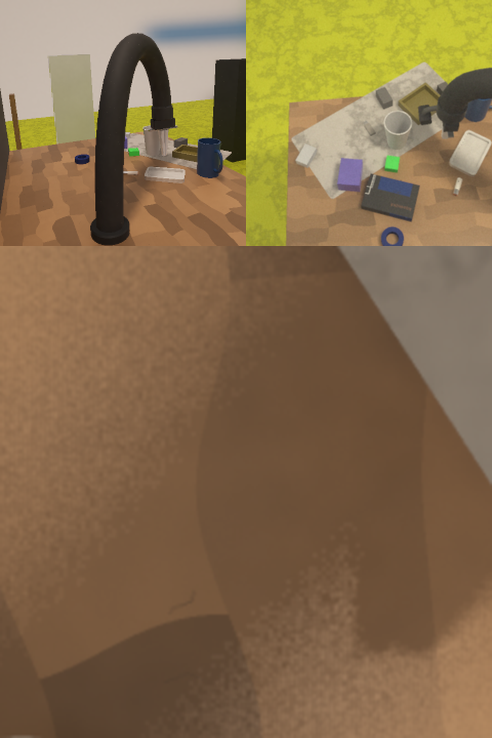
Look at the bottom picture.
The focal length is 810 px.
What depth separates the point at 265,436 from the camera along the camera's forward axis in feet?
0.458

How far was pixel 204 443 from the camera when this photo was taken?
142 mm

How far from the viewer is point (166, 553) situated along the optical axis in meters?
0.147

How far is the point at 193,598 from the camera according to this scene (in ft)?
0.484

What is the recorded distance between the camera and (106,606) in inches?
5.92

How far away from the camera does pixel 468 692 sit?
0.466 ft
